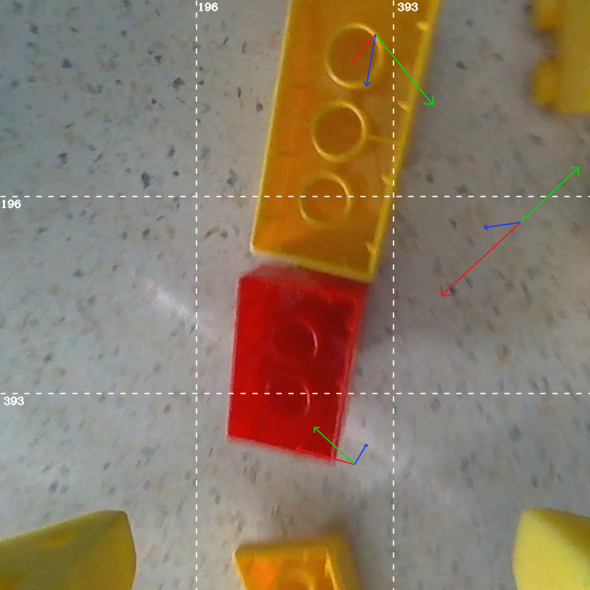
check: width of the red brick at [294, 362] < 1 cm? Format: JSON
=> {"value": false}
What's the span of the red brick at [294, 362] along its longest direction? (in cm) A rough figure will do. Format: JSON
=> {"value_cm": 5}
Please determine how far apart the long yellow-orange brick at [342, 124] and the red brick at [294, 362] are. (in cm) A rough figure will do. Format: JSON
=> {"value_cm": 6}
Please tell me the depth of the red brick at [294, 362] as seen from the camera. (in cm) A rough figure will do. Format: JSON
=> {"value_cm": 15}
